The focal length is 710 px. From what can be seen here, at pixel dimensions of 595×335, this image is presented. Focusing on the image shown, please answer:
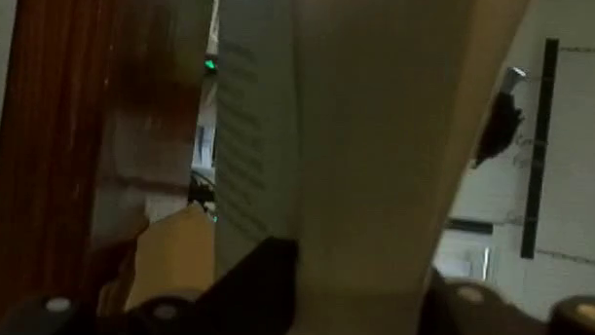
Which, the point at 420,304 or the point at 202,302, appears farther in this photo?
the point at 420,304

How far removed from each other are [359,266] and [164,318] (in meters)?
0.045

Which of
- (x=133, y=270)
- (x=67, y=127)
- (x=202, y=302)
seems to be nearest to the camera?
(x=202, y=302)

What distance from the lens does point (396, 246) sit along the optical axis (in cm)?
14.4

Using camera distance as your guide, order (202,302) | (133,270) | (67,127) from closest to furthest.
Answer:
1. (202,302)
2. (67,127)
3. (133,270)

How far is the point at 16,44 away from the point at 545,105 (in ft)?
8.953

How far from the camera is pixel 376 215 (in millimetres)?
143

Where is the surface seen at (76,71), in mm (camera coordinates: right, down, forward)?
(-88, -38, 275)

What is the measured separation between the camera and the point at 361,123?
0.453 ft

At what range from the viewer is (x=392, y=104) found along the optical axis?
13.5 centimetres

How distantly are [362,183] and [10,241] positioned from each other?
0.181m

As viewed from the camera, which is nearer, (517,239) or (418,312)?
(418,312)

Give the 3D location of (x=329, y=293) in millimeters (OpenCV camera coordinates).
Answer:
(6, 26, 148)

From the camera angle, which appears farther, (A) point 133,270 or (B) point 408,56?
(A) point 133,270

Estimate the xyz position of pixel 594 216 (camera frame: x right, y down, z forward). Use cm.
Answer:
(107.1, 18.1, 278.2)

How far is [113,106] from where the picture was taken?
0.286 m

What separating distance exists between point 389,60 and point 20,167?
18.7cm

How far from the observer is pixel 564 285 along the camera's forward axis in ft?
9.096

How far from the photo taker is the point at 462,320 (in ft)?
0.425

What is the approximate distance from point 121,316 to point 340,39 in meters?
0.065

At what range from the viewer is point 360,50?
0.134 meters

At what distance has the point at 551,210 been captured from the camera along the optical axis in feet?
9.169

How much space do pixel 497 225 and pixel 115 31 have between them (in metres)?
2.654
